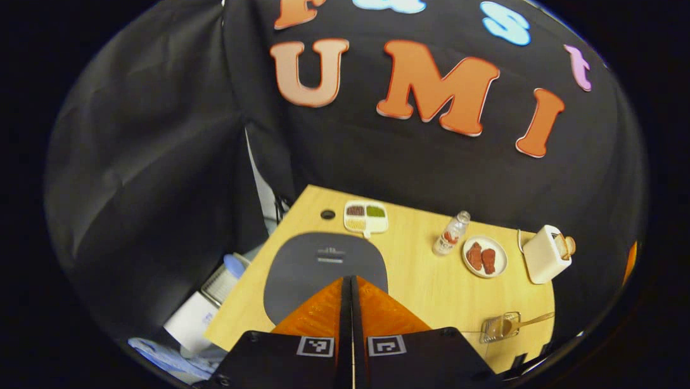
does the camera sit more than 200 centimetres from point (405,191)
no
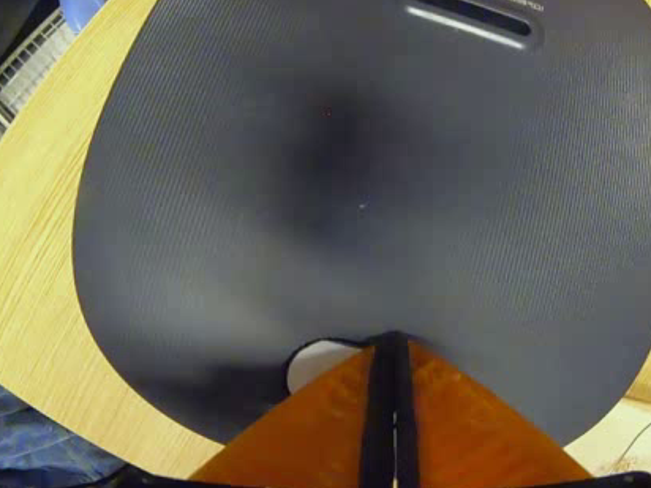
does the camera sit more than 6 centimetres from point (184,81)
yes
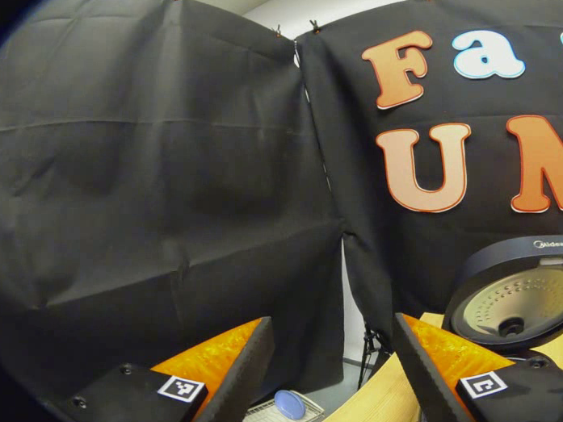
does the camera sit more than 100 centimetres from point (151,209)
no
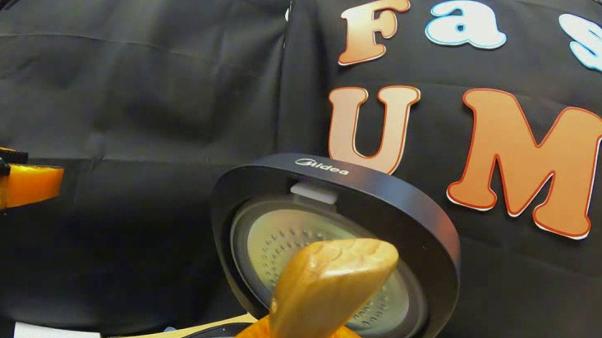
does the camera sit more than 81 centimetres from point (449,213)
no
